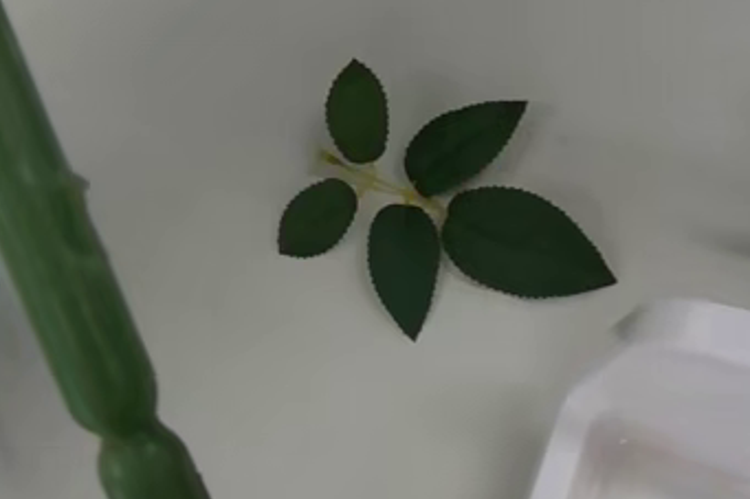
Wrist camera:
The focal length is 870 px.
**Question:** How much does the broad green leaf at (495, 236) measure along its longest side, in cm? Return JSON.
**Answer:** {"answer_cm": 7.2}

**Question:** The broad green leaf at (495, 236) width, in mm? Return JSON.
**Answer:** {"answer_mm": 39}

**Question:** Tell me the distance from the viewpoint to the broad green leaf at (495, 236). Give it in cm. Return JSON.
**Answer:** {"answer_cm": 36.3}

